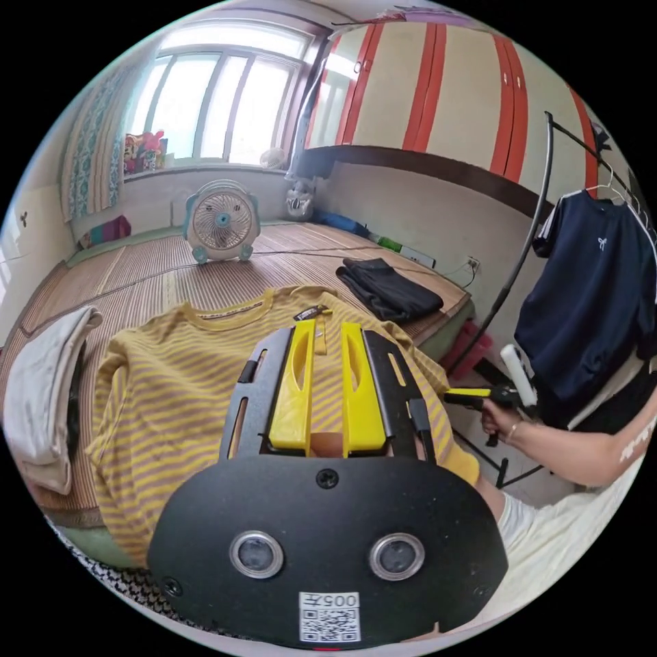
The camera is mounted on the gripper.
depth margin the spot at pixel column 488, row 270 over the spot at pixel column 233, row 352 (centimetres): 82.0
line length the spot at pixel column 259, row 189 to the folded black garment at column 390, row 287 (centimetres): 189.7
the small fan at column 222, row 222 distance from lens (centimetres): 71.3
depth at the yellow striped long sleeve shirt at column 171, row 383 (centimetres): 28.7
